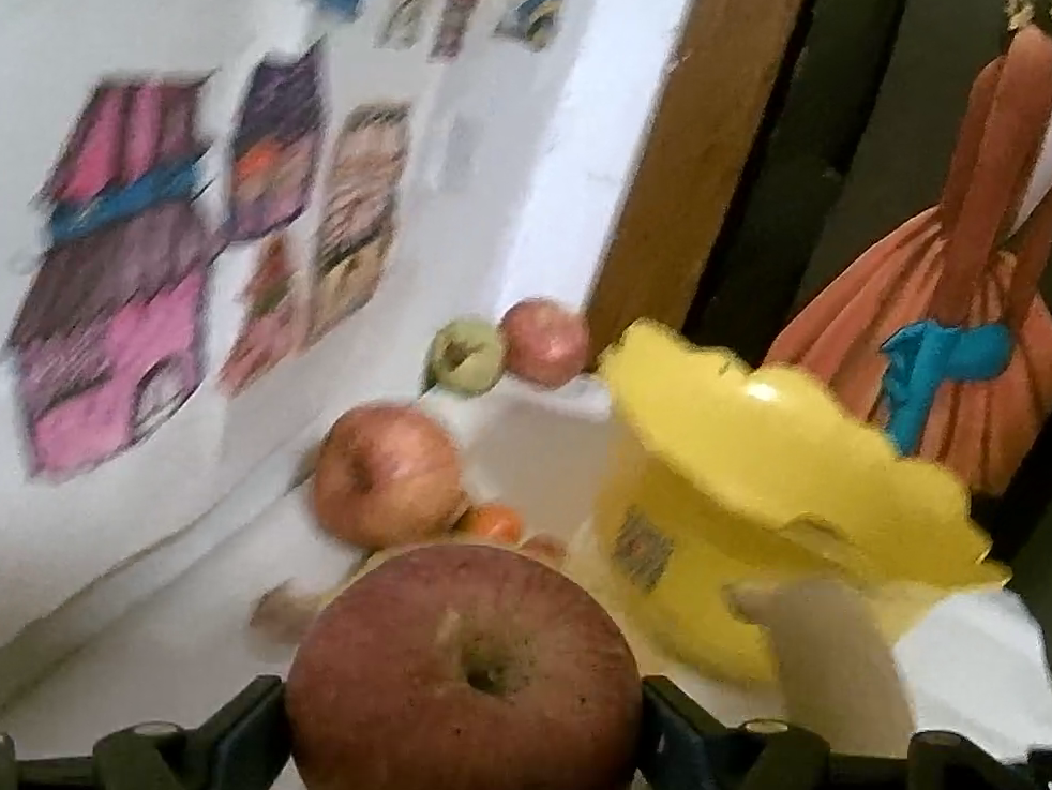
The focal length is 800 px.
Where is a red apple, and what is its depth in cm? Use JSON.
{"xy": [462, 695], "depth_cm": 12.5}
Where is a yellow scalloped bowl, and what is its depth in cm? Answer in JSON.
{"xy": [867, 511], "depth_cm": 40.5}
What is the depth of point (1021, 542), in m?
1.158
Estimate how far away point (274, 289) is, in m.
0.267
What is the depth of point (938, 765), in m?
0.080
